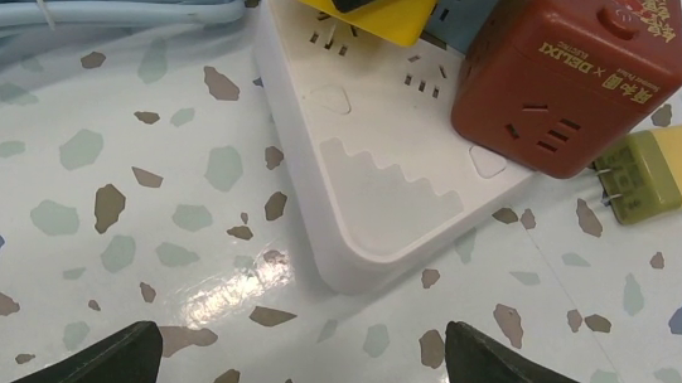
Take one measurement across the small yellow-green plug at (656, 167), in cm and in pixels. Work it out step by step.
Real span ~ 4.0 cm
Edge pixels: (642, 131), (673, 210)
Span in the image = sqrt((673 - 642)**2 + (210 - 131)**2) = 85 px
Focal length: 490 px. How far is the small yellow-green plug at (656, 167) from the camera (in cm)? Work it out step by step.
Depth = focal length * real span / span in the image = 490 * 4.0 / 85 = 23.1 cm
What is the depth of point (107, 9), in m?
0.185
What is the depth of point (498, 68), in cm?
16.3
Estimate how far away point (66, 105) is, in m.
0.205
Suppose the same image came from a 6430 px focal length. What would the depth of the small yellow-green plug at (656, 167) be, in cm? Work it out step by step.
Depth = focal length * real span / span in the image = 6430 * 4.0 / 85 = 302.6 cm
